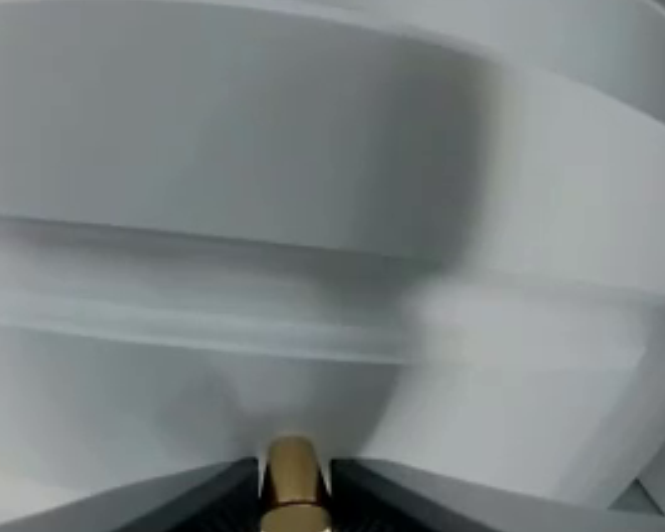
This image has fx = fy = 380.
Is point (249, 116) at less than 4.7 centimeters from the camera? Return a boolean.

False

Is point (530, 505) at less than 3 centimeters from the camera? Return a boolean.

False

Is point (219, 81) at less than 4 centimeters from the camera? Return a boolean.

False

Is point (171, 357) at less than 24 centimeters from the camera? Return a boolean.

True

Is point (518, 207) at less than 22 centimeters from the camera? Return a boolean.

True

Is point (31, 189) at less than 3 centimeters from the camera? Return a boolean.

False

